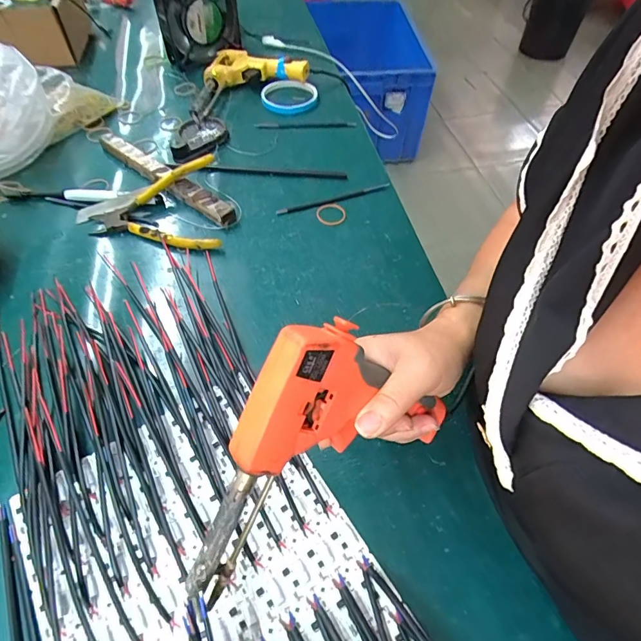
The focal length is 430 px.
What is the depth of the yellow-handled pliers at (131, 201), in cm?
48.7
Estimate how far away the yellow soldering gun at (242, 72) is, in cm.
67.2
